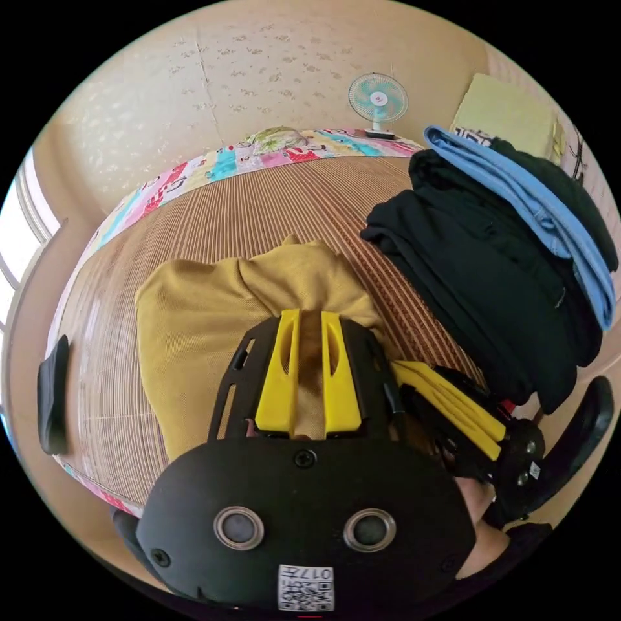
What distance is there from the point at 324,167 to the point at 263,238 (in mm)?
352

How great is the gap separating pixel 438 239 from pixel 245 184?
0.484 meters

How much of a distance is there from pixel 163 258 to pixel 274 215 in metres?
0.233

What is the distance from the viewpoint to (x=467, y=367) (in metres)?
0.166

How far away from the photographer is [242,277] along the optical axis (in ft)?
0.611

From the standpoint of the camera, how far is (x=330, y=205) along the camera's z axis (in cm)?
31.5

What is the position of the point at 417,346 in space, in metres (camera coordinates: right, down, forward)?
(0.115, 0.032, 0.182)

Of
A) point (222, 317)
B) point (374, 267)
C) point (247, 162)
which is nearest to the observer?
point (222, 317)

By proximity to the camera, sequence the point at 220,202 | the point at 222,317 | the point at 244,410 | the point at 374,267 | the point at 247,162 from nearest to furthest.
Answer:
the point at 244,410 < the point at 222,317 < the point at 374,267 < the point at 220,202 < the point at 247,162

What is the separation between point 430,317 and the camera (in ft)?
0.650

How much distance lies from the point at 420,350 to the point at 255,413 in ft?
0.596

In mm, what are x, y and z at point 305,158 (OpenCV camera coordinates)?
(-31, -540, 479)

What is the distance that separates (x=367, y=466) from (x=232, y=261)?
21.6 cm

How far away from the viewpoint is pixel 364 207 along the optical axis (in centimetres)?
31.0

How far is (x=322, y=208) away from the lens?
12.20 inches

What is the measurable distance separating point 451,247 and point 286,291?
18.0cm

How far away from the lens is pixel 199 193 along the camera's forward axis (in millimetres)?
398

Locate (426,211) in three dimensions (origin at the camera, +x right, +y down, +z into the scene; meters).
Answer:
(0.134, -0.127, 0.172)

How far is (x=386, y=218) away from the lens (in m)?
0.196

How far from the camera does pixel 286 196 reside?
1.115ft

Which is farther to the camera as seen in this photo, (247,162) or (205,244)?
(247,162)
